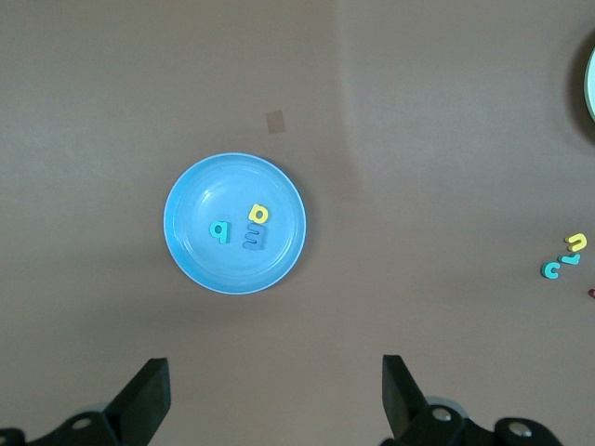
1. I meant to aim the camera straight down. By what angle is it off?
Approximately 7°
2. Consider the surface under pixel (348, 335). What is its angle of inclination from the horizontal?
Approximately 0°
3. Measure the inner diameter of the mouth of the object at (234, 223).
Approximately 7 in
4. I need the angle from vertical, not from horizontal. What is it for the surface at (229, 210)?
Approximately 90°
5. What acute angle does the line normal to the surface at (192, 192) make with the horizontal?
Approximately 67°
